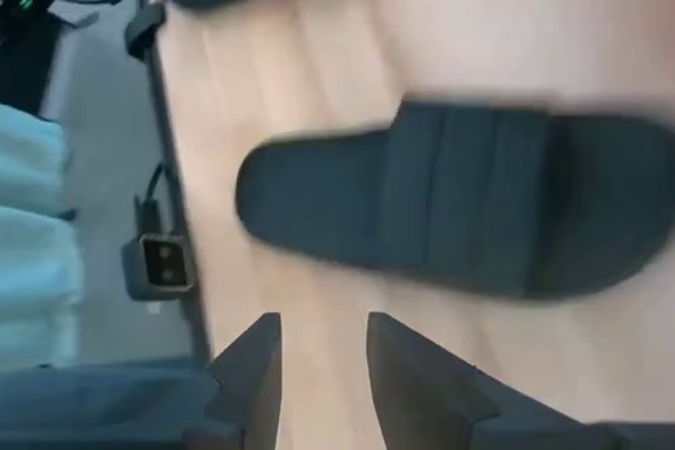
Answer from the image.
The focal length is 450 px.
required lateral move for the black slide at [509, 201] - Right.
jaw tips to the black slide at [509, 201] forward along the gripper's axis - 9.4 cm.
